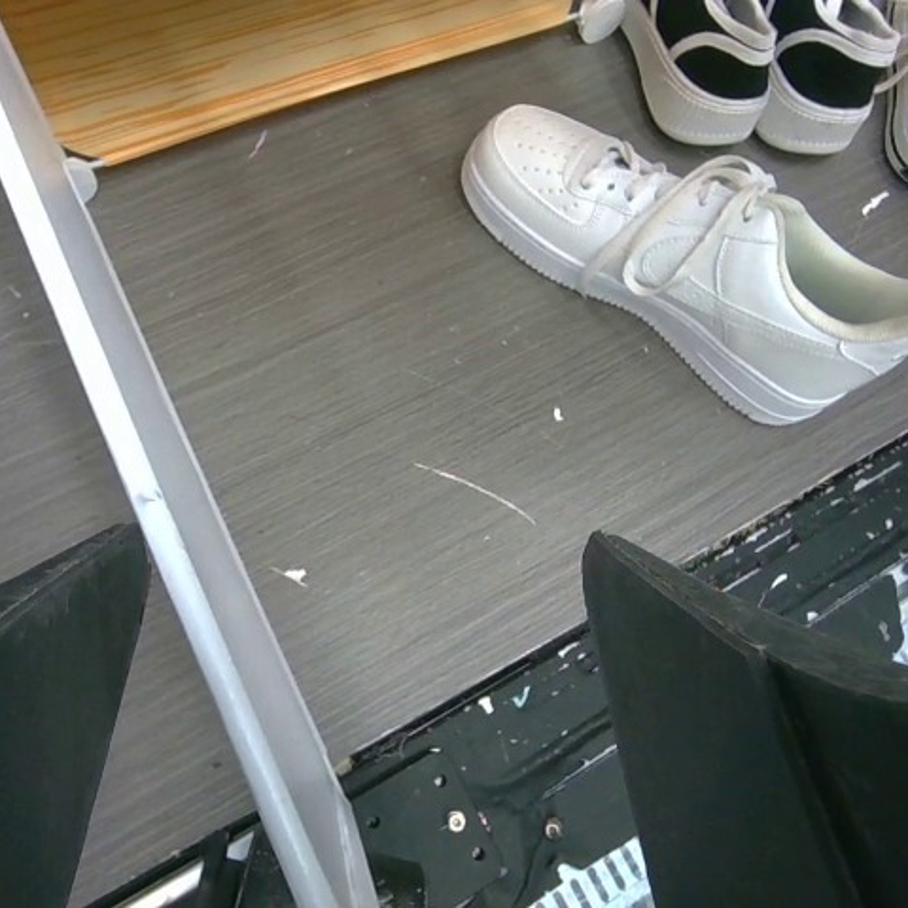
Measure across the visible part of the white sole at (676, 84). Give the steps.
Physical size ≈ 10.1 cm
Endpoints: (634, 53), (746, 137)
Size in the image = √((746 - 634)² + (137 - 53)²) = 140 px
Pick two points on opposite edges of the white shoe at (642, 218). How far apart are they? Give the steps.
Physical size ≈ 26.7 cm
Endpoints: (493, 120), (878, 374)
Size in the image = √((878 - 493)² + (374 - 120)²) = 461 px
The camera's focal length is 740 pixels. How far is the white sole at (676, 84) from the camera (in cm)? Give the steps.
Distance = focal length × physical size / size in the image = 740 × 10.1 / 140 = 53.4 cm
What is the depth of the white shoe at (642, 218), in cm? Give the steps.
Distance = focal length × physical size / size in the image = 740 × 26.7 / 461 = 42.9 cm
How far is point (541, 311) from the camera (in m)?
0.482
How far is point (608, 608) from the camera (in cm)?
13.4
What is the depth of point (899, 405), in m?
0.488
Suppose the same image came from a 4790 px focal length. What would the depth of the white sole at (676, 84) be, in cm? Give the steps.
Distance = focal length × physical size / size in the image = 4790 × 10.1 / 140 = 345.6 cm
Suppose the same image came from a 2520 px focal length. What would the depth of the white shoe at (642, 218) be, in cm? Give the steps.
Distance = focal length × physical size / size in the image = 2520 × 26.7 / 461 = 146.0 cm
